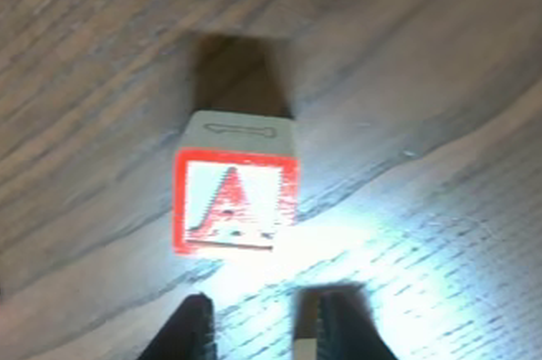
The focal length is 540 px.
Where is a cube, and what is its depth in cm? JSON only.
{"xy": [237, 159], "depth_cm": 12.7}
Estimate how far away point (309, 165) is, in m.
0.159
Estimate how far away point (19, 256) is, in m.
0.173
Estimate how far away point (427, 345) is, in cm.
18.0
